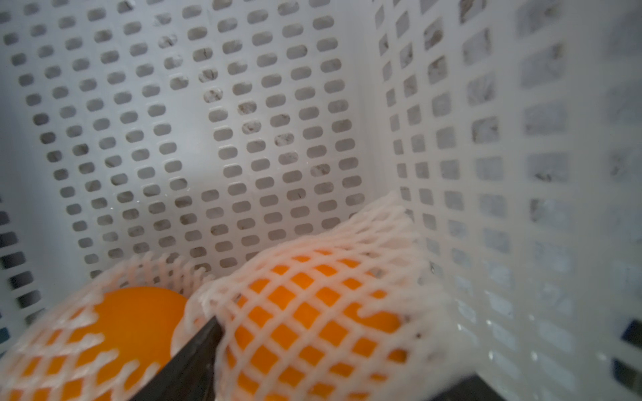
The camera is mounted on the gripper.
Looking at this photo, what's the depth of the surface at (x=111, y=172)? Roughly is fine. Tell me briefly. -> The camera is separated from the surface at (x=111, y=172) by 13cm.
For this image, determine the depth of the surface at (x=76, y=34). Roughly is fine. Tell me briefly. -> The camera is separated from the surface at (x=76, y=34) by 12cm.
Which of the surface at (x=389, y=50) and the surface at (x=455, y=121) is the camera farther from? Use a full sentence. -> Of the surface at (x=389, y=50) and the surface at (x=455, y=121), the one sitting further away is the surface at (x=389, y=50).
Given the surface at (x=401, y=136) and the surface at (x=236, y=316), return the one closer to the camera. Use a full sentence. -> Looking at the surface at (x=401, y=136) and the surface at (x=236, y=316), what sits nearer the lens is the surface at (x=236, y=316).
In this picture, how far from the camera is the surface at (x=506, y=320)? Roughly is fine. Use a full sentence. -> Relative to the camera, the surface at (x=506, y=320) sits at a depth of 7cm.
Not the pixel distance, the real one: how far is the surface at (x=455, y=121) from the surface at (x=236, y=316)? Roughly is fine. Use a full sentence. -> The surface at (x=455, y=121) and the surface at (x=236, y=316) sit about 9cm from each other.
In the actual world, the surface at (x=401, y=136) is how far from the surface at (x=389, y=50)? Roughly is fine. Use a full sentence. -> The distance of the surface at (x=401, y=136) from the surface at (x=389, y=50) is about 3cm.
